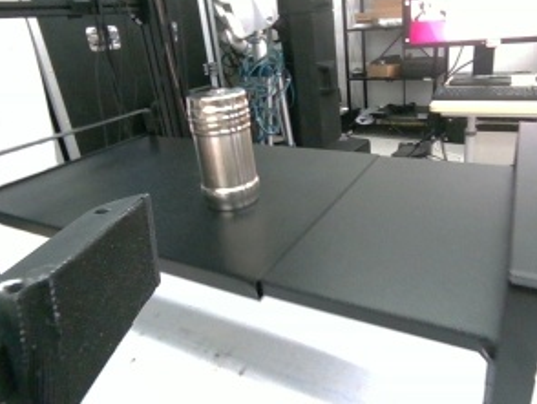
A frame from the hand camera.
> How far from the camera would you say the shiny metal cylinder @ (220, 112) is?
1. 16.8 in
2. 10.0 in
2.
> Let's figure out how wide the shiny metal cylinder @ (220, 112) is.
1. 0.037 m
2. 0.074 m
1.
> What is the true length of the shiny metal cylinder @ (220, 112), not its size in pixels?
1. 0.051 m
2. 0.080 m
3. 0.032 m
2.
